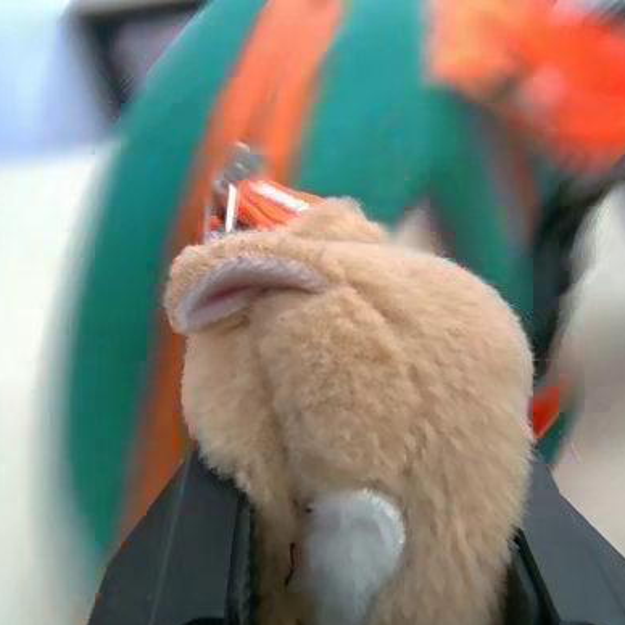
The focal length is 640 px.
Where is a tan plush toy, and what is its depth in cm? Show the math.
Pixel: (356, 377)
Endpoints: (256, 522), (531, 446)
Apparent size = √((531 - 256)² + (522 - 446)²) = 285 px
Real size ≈ 3.1 cm
Depth = focal length × real size / apparent size = 640 × 3.1 / 285 = 7.0 cm
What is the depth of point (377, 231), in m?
0.089
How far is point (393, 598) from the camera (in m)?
0.063
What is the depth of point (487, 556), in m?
0.063
